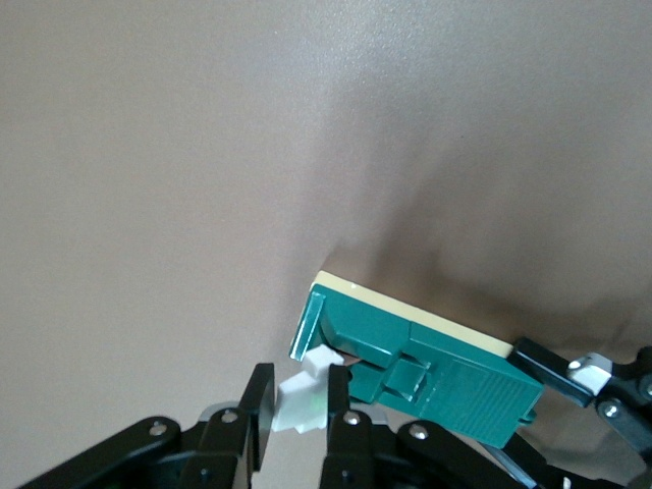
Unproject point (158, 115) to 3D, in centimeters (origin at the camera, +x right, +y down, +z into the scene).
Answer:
(-8.8, -6.8, 20.3)

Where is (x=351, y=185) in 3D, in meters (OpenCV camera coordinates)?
(0.012, -0.030, 0.195)

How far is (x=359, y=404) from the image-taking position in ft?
0.510

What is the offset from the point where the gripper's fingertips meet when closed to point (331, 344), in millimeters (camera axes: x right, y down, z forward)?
(12, -16, 10)

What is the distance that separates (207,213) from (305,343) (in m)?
0.088

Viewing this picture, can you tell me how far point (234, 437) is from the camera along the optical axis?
0.109m

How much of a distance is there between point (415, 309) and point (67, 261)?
216mm

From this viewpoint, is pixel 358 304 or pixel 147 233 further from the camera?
pixel 147 233

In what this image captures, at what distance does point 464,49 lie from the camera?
0.543ft

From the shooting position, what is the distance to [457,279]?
199 mm

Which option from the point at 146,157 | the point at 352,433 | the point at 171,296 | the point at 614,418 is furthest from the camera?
the point at 171,296

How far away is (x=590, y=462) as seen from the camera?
0.720 feet

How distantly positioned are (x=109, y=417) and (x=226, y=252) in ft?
0.572

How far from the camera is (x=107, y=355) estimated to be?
26.7 cm

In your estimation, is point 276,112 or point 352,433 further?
point 276,112

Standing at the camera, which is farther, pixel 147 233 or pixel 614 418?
pixel 147 233

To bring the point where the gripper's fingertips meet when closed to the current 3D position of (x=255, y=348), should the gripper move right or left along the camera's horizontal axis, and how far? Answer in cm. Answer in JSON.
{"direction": "left", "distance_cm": 3.4}

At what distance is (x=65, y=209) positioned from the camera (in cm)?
23.5

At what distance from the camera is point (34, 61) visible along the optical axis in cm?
20.8

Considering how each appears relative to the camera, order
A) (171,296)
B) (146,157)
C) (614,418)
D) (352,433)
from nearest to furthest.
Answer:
(352,433)
(614,418)
(146,157)
(171,296)

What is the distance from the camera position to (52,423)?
0.303 metres

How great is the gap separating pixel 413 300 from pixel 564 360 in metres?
0.077

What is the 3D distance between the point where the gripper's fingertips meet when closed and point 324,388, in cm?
1.1

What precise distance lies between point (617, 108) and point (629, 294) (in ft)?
0.283

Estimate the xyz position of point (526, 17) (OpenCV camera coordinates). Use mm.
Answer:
(80, -92, 157)

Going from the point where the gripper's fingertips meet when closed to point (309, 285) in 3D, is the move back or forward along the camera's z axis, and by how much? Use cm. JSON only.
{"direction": "forward", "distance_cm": 5.4}

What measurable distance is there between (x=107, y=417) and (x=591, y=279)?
0.325 meters
